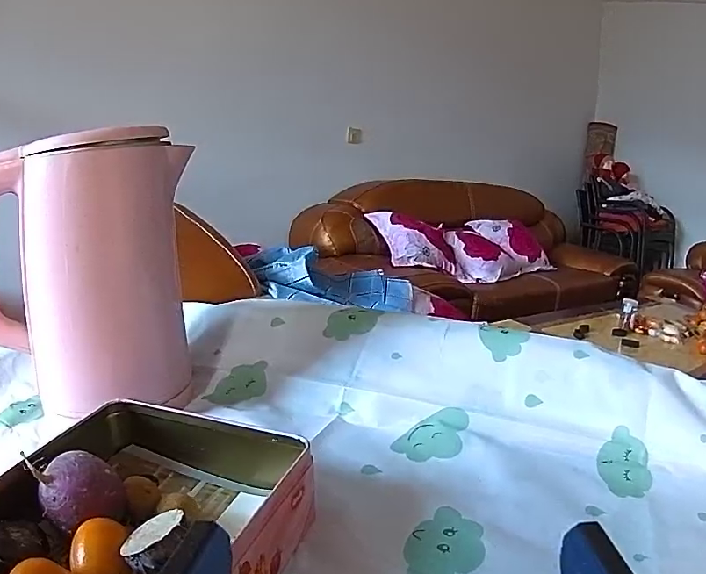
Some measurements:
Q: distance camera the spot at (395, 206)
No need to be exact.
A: approximately 115 in
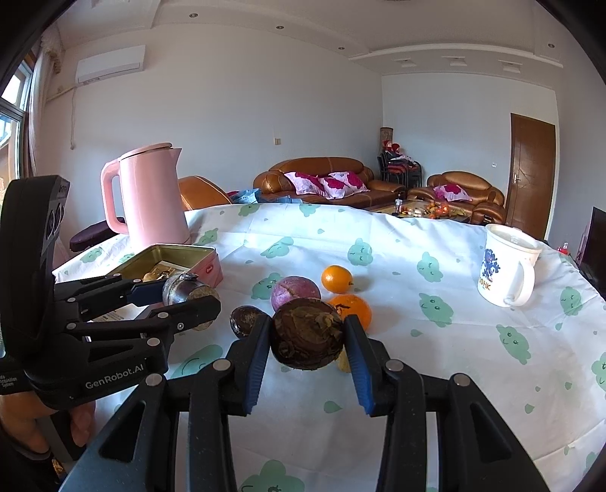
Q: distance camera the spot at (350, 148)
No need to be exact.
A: approximately 141 in
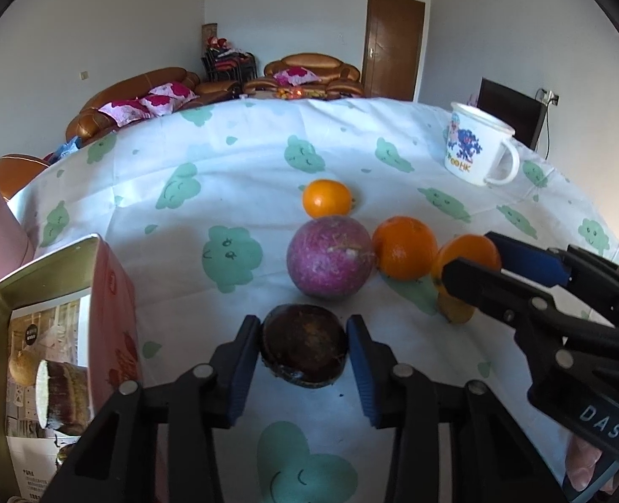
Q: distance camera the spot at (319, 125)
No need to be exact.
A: approximately 12 in
